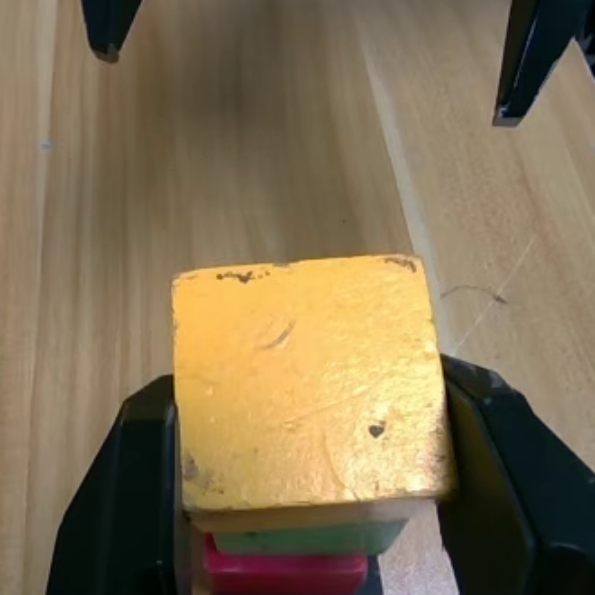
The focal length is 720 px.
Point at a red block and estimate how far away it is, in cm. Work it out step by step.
Location: (238, 576)
Endpoints: (205, 565), (361, 585)
Span in the image = √((361 - 205)² + (585 - 565)²) = 157 px
Actual span ≈ 4.1 cm
Depth = focal length × actual span / span in the image = 720 × 4.1 / 157 = 18.8 cm
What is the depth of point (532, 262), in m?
0.252
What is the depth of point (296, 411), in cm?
11.1
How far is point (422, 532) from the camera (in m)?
0.210
